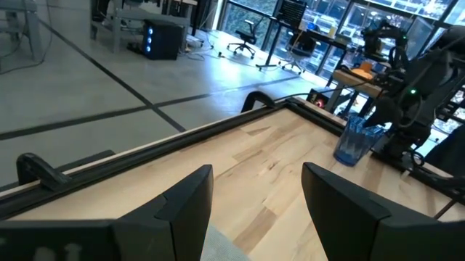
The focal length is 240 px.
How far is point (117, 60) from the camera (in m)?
2.89
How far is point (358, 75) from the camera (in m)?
2.02
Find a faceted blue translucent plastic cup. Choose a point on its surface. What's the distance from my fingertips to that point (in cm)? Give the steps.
Where the fingertips would meet: at (256, 173), depth ≈ 11.0 cm
Faceted blue translucent plastic cup: at (359, 138), depth ≈ 59.7 cm
Ahead = object depth - fingertip depth = 59.7 - 11.0 = 48.7 cm
Right of the fingertips ≈ 30.7 cm
Down from the fingertips ≈ -0.6 cm
Straight-line distance = sqrt(ahead^2 + right^2 + down^2) = sqrt(48.7^2 + 30.7^2 + (-0.6)^2) = 57.6 cm
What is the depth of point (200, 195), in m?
0.08
